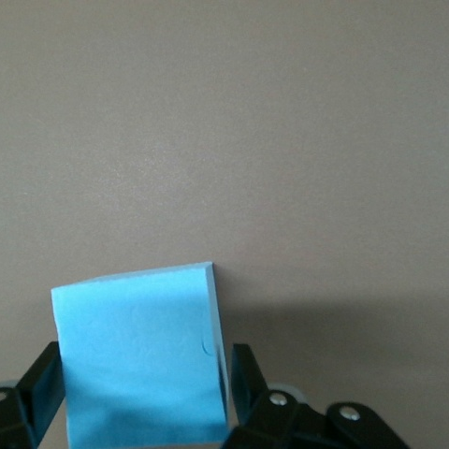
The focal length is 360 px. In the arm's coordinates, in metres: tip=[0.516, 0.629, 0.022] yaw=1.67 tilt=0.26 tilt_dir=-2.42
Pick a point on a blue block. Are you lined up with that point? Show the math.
Blue block: at (139, 334)
Going straight down, the gripper lands at: (152, 357)
Error right in the picture ≈ 0.005 m (measured in the arm's xy plane; from this camera angle, the point appears left of the landing spot)
Error up in the picture ≈ 0.018 m
Picture right, in the arm's axes = (cos(yaw), sin(yaw)) = (cos(1.67), sin(1.67)) = (-0.099, 0.995)
Picture up, in the arm's axes = (-sin(yaw), cos(yaw)) = (-0.995, -0.099)
Move = error right × picture right + error up × picture up = 0.005 × (-0.099, 0.995) + 0.018 × (-0.995, -0.099) = (-0.018, 0.003) m
Target = tip + move = (0.516, 0.629) + (-0.018, 0.003) = (0.498, 0.632) m
Length of the move = √((-0.018)² + 0.003²) = 0.018 m
Lined up (within 0.02 m)? 0.018 < 0.02, so yes
